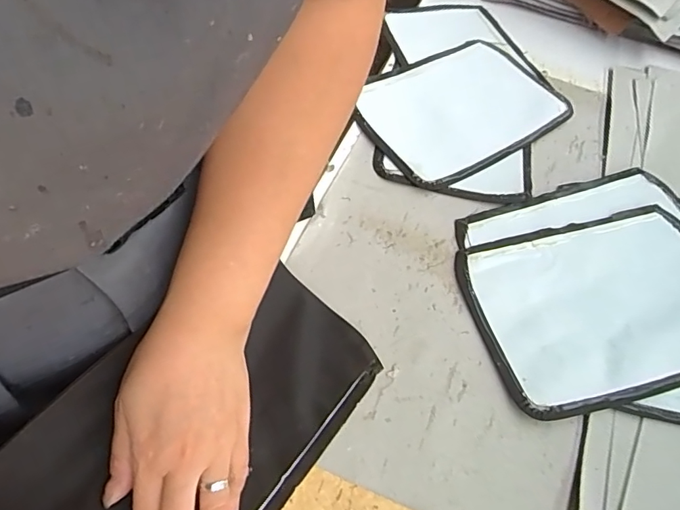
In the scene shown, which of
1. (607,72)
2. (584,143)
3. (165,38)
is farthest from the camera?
(607,72)

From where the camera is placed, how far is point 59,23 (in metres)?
0.110

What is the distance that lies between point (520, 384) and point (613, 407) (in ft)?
0.219

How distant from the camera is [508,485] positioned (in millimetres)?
323

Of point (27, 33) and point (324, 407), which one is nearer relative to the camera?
point (27, 33)

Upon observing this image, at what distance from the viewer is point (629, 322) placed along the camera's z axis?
379 millimetres

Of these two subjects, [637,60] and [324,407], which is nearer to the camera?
[324,407]

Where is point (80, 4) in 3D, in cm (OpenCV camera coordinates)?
(-5.8, -5.7, 11.2)

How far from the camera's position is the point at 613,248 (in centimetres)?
42.4

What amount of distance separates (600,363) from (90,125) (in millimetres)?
366

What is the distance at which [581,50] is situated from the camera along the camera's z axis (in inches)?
23.14

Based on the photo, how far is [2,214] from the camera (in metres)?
0.131

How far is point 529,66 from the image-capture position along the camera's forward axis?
1.847 ft

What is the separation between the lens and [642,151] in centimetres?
49.5

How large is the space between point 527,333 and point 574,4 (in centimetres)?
45.7

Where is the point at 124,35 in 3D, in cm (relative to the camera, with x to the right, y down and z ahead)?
(-5.3, -5.4, 12.2)

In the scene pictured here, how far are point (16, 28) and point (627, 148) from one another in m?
0.540

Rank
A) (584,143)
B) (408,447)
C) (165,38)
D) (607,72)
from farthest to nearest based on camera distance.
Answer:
(607,72)
(584,143)
(408,447)
(165,38)

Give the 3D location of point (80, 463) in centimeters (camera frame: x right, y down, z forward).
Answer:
(-14.8, 11.9, 28.3)

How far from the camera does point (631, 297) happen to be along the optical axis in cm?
39.3

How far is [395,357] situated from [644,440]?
179 mm

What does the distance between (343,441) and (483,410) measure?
0.338 feet

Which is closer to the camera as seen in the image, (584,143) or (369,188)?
(369,188)
